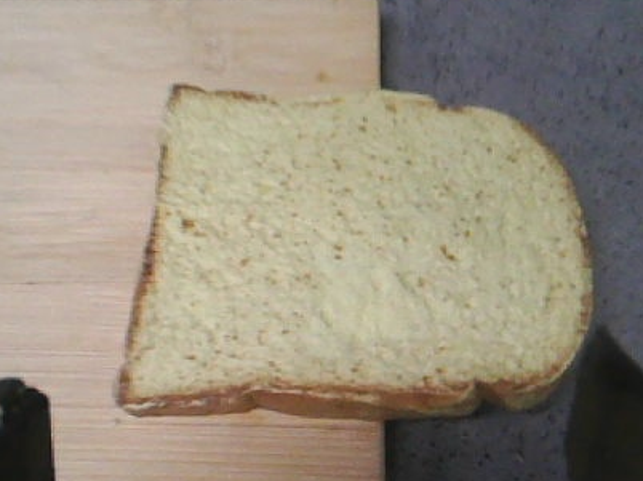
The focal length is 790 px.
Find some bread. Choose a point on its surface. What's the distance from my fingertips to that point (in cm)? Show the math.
Where the fingertips would meet: at (309, 429), depth ~ 11.7 cm
Bread: at (359, 256), depth ~ 25.3 cm
Ahead = object depth - fingertip depth = 25.3 - 11.7 = 13.6 cm
Right of the fingertips ~ 1.9 cm
Down from the fingertips ~ -1.8 cm
Distance = sqrt(ahead**2 + right**2 + down**2) = sqrt(13.6**2 + 1.9**2 + (-1.8)**2) = 13.8 cm
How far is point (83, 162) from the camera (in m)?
0.293
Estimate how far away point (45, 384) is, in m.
0.254
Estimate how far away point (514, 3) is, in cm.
33.9
